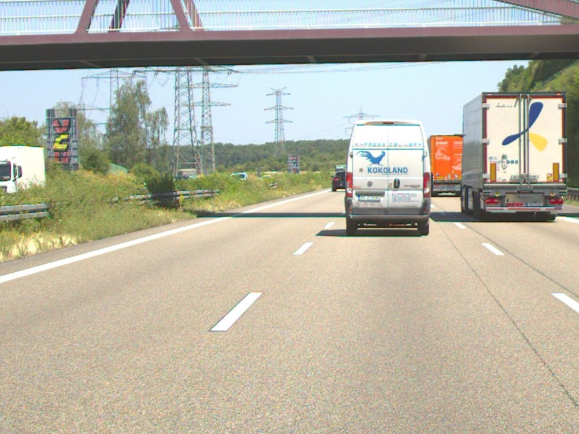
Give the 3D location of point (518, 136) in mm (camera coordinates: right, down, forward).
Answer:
(6904, -2410, 59566)

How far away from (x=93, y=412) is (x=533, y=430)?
286 cm

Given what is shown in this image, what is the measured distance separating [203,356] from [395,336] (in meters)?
2.62

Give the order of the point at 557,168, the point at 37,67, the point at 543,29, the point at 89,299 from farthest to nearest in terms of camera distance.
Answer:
1. the point at 37,67
2. the point at 543,29
3. the point at 557,168
4. the point at 89,299

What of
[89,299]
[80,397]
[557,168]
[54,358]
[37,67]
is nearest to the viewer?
[80,397]

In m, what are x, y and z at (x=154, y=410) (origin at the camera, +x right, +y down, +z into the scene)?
(-0.86, 1.23, 12.70)

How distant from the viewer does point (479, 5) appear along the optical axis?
7326cm

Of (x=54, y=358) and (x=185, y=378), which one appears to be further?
(x=54, y=358)

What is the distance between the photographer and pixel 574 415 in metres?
12.4

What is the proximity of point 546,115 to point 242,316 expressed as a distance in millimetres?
40253

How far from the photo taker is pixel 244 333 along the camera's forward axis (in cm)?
1881

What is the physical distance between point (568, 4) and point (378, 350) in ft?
188

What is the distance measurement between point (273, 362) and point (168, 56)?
5766cm

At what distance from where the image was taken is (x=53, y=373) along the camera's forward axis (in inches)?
590

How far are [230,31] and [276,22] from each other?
159cm

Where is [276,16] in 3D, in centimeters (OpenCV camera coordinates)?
(-45, -675, 6707)

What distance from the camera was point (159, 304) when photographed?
22455 millimetres

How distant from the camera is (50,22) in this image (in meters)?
67.5

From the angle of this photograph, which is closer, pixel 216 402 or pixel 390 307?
pixel 216 402

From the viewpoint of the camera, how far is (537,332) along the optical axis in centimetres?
1884

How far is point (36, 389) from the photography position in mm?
13946

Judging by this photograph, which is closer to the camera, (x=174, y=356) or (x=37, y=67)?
(x=174, y=356)

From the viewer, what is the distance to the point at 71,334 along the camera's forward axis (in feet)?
61.0
